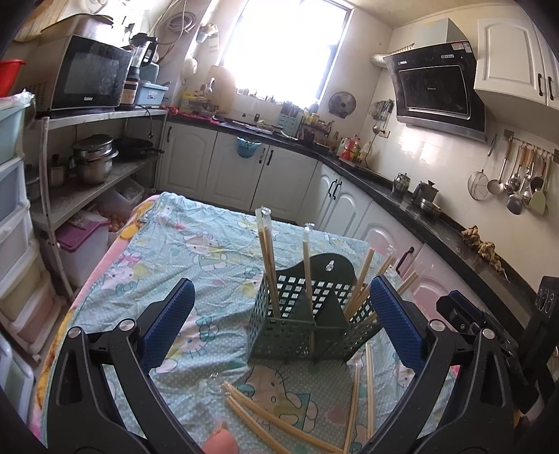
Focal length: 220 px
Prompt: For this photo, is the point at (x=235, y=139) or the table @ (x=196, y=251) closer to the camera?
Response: the table @ (x=196, y=251)

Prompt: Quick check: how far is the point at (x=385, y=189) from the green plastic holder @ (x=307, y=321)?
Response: 1075 millimeters

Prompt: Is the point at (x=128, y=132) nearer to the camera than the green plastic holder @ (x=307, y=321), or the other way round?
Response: the green plastic holder @ (x=307, y=321)

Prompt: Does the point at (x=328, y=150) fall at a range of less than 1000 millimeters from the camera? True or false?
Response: false

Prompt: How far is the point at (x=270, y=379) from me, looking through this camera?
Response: 241 millimeters

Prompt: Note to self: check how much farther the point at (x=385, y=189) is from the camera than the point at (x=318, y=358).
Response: 814 millimeters

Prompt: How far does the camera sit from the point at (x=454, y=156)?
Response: 971 millimeters

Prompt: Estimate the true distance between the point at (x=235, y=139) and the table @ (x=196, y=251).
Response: 1280 millimeters

